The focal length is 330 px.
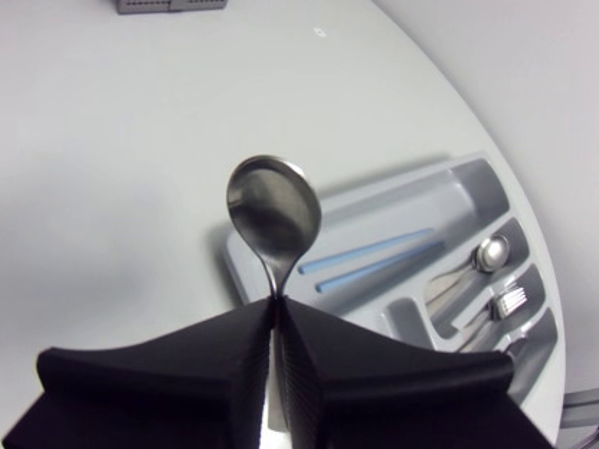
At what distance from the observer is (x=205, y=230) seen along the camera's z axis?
240 millimetres

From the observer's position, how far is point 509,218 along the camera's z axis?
13.52 inches

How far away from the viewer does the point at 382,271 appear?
293mm

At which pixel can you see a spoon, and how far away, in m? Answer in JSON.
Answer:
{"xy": [271, 213], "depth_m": 0.099}

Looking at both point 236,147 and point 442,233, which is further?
point 442,233

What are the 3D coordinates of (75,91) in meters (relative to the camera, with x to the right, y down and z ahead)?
(-0.203, -0.122, 0.230)

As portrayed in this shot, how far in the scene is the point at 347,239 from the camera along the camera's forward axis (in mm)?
292

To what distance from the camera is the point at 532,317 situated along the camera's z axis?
0.312 metres

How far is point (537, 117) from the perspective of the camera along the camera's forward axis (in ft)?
1.538

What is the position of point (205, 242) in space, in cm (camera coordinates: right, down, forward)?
(-7.0, 1.4, 23.7)

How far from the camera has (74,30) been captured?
25.0 centimetres

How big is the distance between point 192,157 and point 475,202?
1.175 ft

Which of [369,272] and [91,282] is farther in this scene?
[369,272]

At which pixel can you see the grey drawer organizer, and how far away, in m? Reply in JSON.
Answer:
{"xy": [475, 193], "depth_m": 0.396}

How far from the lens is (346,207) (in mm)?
258

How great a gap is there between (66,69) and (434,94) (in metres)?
0.531

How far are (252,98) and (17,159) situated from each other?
231mm

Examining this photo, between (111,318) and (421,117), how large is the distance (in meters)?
0.453

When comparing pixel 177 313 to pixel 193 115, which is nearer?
pixel 177 313
